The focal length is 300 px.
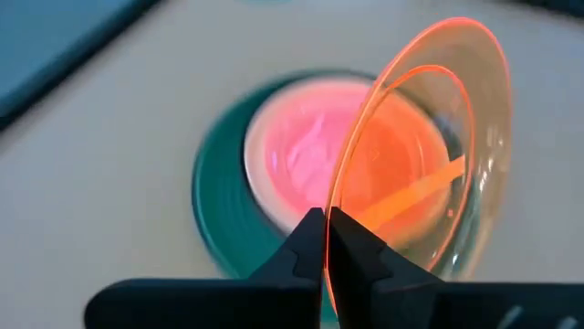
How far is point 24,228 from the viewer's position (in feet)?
0.92

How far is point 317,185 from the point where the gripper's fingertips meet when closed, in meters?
0.16

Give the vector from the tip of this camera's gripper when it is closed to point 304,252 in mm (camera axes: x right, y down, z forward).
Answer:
(-8, 1, -40)

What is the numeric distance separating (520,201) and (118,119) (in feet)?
1.49

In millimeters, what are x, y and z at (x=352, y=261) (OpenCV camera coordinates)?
(14, 22, 70)

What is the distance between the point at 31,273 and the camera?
0.26 m

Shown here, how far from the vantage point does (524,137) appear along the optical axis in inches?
13.47

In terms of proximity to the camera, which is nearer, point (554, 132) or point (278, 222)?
point (278, 222)

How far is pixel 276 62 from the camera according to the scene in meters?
0.39

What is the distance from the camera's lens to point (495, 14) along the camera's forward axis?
452 millimetres

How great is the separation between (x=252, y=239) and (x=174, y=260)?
3.29 inches

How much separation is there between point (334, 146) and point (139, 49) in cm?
31.0

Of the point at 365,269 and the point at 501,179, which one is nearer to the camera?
the point at 365,269

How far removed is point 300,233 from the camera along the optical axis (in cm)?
8.1

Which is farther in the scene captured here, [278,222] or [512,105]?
[512,105]

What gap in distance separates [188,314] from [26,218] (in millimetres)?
353

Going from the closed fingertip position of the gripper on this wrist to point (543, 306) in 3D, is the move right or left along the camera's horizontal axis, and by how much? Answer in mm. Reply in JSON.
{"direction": "right", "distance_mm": 20}

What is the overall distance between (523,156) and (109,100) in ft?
1.61

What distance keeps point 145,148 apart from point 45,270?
0.14 metres

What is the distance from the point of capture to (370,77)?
1.252ft

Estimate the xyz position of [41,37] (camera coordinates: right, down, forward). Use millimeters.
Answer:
(-356, -182, 411)

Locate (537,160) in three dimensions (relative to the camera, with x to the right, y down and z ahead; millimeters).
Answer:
(272, -8, 327)

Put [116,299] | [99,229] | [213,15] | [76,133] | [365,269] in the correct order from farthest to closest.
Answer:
1. [213,15]
2. [76,133]
3. [99,229]
4. [365,269]
5. [116,299]

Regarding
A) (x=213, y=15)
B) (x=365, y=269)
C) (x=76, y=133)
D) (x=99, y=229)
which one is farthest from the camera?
(x=213, y=15)

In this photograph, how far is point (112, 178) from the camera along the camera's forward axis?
307 millimetres

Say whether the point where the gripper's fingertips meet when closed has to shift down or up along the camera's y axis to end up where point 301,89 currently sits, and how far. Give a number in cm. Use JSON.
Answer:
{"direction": "up", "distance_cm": 9.8}

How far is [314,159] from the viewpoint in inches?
11.00
